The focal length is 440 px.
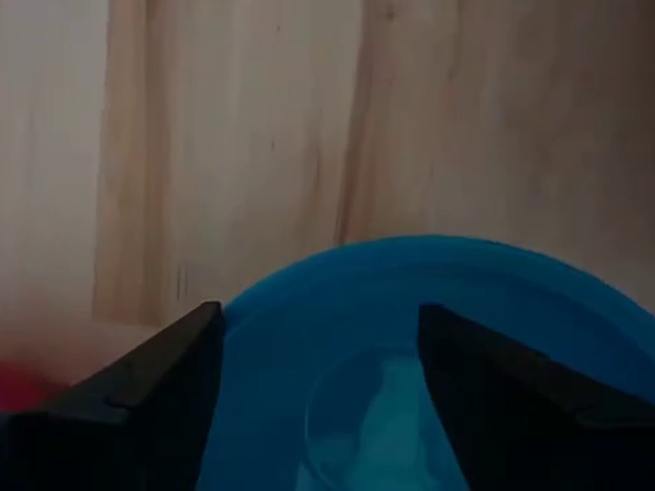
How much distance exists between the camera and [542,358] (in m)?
0.080

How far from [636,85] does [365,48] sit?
0.331 feet

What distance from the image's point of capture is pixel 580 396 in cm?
6.7

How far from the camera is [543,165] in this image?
0.174 meters

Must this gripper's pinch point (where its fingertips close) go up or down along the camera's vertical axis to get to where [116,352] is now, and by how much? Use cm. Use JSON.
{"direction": "down", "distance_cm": 2.5}

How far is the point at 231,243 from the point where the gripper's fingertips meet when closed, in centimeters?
7.7

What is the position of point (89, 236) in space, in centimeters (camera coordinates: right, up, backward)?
(-9.6, 0.4, -17.0)

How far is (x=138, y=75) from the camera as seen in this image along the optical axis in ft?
0.537

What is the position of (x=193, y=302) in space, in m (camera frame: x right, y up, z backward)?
(-0.055, -0.023, -0.174)

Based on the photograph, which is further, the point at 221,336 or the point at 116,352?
the point at 116,352

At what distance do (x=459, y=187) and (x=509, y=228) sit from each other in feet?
0.083

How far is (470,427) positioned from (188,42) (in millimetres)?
157

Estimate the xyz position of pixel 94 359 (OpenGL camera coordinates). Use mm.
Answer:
(-97, -48, -176)

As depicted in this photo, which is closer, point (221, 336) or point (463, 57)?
point (221, 336)

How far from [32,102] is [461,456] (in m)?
0.188

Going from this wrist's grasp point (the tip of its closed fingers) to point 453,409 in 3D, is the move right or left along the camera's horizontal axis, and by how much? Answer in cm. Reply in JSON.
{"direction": "right", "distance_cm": 2.5}

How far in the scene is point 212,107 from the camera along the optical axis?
0.545 feet

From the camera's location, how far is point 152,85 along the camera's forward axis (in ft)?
0.539

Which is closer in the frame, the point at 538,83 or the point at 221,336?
the point at 221,336

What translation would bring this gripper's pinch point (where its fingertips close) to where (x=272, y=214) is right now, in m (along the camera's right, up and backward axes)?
(-0.023, 0.032, -0.062)

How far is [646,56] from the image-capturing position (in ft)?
0.560

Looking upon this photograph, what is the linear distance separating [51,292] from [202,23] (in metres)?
0.123

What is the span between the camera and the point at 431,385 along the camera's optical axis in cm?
10.1

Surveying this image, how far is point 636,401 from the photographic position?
0.067m

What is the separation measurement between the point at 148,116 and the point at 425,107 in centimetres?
10.6
